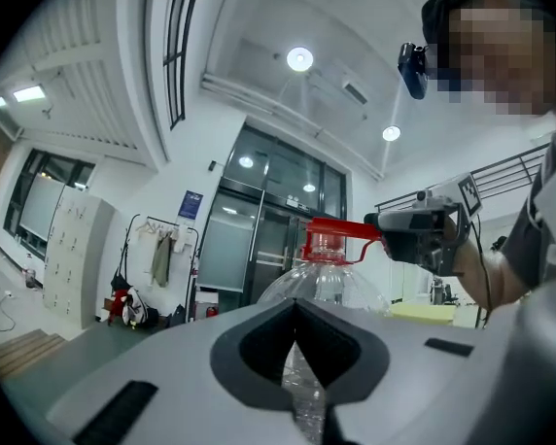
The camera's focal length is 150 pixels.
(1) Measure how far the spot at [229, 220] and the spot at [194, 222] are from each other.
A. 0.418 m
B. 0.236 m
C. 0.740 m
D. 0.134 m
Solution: C
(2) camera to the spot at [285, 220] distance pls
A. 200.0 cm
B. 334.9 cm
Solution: B
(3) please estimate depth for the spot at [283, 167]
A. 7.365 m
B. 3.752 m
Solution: B
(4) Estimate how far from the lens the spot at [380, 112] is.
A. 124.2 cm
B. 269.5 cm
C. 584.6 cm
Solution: B
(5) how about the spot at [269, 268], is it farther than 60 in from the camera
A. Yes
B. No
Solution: A
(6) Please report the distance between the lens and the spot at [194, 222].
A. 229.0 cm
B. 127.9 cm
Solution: A
